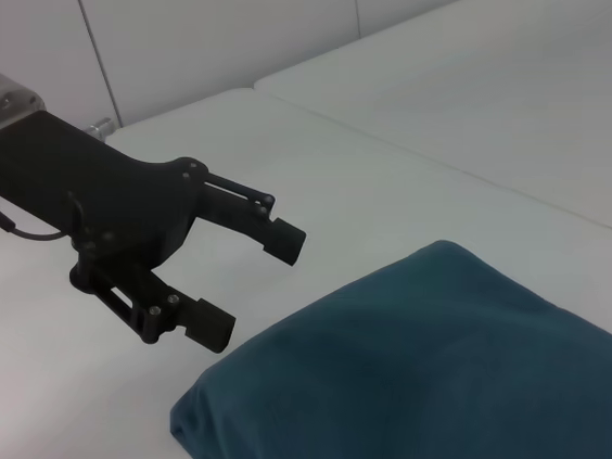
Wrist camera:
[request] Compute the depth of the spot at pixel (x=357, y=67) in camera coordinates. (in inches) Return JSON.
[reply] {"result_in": 35.2}
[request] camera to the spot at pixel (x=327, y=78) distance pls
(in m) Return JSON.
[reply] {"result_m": 0.878}
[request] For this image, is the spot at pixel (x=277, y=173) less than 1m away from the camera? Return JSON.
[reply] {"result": true}
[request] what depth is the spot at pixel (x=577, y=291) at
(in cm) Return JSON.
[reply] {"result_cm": 42.9}
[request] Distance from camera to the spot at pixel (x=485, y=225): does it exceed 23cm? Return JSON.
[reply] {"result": true}
